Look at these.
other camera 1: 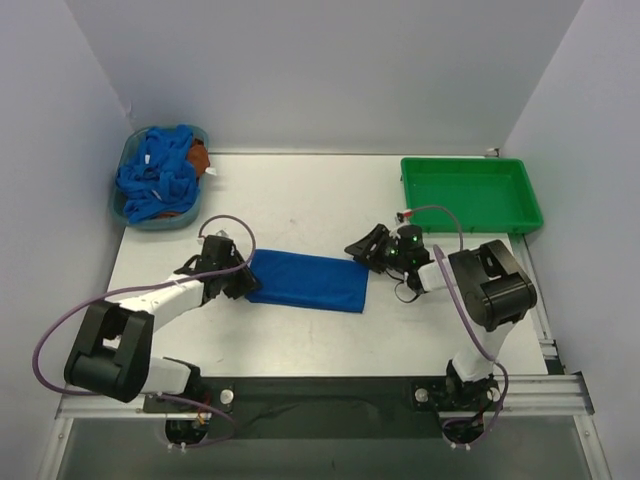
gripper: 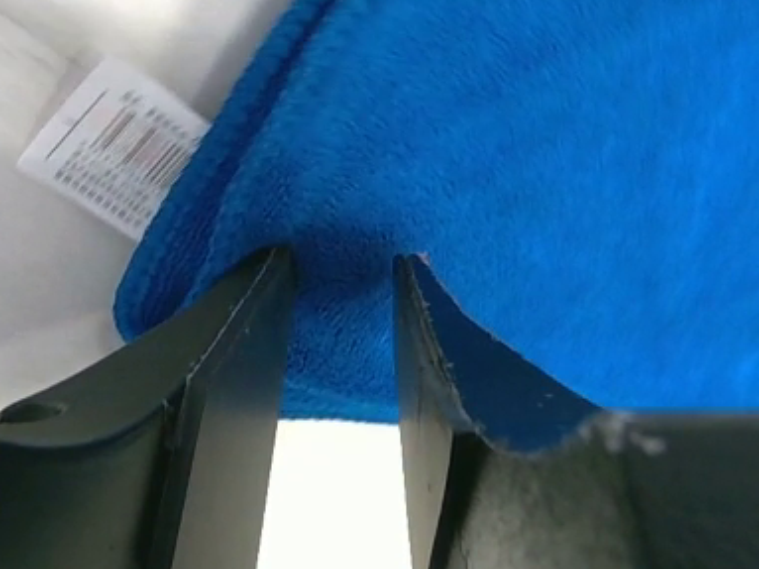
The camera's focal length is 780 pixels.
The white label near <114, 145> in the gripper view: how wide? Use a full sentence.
The estimated width of the white label near <114, 145> in the gripper view is 0.9 in.
